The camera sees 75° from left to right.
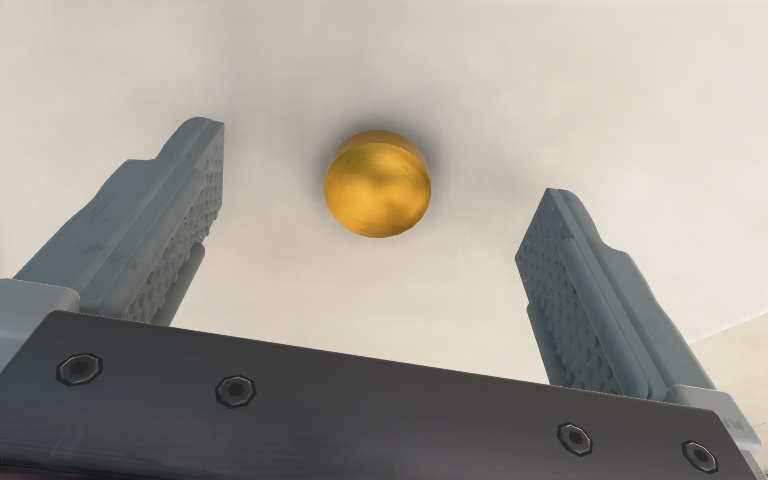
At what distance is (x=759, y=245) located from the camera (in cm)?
19.1

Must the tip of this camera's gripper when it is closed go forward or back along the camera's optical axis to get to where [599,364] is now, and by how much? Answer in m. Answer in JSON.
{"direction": "back", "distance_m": 0.046}

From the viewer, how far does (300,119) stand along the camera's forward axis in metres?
0.165

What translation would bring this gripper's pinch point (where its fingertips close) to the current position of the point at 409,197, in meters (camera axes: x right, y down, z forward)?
(0.009, 0.000, 0.012)

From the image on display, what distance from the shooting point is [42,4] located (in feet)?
0.482

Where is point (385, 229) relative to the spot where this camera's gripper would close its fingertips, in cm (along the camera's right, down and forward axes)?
(0.1, 1.0, 1.9)

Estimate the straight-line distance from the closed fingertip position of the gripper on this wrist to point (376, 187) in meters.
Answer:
0.011

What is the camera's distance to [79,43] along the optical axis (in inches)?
6.02

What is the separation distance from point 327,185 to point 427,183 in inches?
1.30

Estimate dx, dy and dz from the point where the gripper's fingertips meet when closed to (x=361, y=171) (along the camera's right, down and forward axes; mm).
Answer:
(-7, -8, 7)

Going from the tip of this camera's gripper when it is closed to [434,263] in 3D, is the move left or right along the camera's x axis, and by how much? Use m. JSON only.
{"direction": "right", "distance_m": 0.020}

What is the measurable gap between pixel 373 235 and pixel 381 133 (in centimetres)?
3.5

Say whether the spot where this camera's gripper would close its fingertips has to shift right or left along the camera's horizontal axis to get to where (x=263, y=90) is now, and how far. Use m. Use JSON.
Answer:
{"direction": "left", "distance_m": 0.038}

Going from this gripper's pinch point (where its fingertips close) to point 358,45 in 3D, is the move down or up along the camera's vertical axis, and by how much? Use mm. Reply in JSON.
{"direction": "up", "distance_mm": 46}

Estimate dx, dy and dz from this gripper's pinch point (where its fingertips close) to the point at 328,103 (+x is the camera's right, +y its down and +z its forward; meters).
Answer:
(-0.017, -0.031, 0.009)

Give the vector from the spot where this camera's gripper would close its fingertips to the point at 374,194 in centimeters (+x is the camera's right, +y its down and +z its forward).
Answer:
(-0.2, -0.1, 1.2)

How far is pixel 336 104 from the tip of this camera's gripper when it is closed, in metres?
0.035

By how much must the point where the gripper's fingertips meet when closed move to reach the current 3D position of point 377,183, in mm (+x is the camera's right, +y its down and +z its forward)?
(-1, -5, 9)

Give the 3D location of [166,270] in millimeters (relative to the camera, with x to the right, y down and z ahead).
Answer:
(-47, 7, 109)

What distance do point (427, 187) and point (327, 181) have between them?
0.033 m
